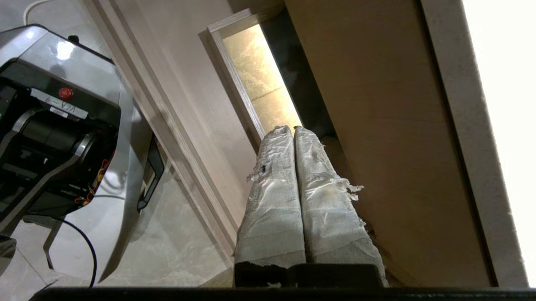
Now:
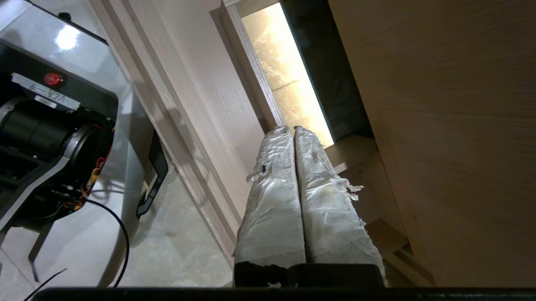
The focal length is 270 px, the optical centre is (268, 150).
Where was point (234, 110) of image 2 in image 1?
[220, 117]
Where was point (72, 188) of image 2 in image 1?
[79, 188]
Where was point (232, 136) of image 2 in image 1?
[219, 138]
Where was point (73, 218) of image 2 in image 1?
[83, 211]
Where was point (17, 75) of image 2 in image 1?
[35, 90]
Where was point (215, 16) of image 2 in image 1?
[203, 38]
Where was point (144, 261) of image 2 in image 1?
[143, 254]
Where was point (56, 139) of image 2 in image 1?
[67, 144]
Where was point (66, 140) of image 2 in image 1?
[75, 145]
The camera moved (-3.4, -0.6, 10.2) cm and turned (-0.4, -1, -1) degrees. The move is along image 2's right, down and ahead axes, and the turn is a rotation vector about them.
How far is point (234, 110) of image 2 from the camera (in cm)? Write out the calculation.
Same point in image 1: (220, 117)
Lens distortion: small
Without the rotation = (220, 117) rotated by (0.4, 1, 1) degrees = (225, 114)
Parallax in x = 225 - 234 = -9 px, too small to triangulate
Depth by eye ~ 57.8 cm
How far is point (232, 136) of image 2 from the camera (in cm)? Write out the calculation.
Same point in image 1: (219, 138)
Lens distortion: small
Without the rotation = (219, 138) rotated by (0.4, 1, 1) degrees = (224, 135)
Parallax in x = 224 - 232 = -8 px, too small to triangulate
Depth by eye ~ 59.2 cm
